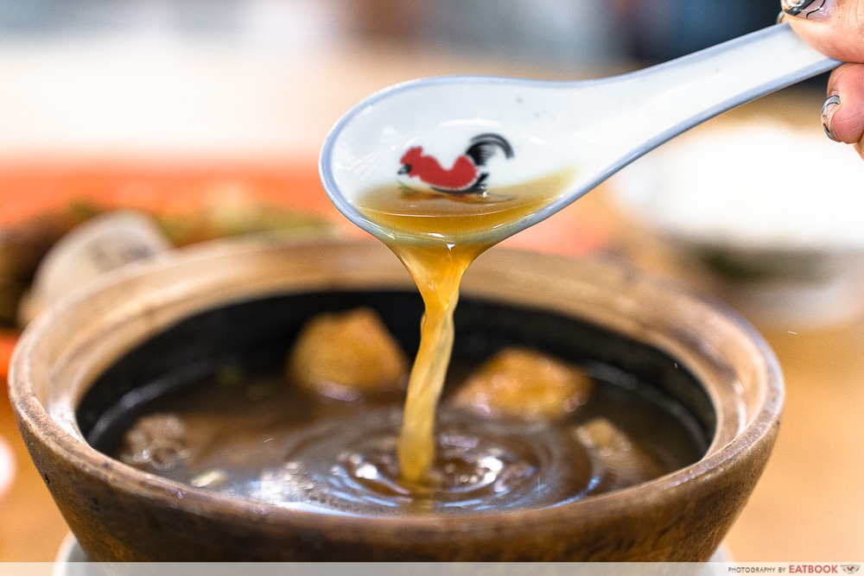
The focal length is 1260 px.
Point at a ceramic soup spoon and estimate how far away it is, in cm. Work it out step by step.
Position in the image: (544, 123)
Endpoints: (324, 171), (838, 63)
Apparent size = √((838 - 324)² + (171 - 63)²) = 525 px
True size ≈ 11.8 cm
Depth = focal length × true size / apparent size = 1260 × 11.8 / 525 = 28.3 cm
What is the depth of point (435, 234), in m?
0.28
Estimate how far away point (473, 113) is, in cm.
28.6
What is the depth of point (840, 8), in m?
0.26
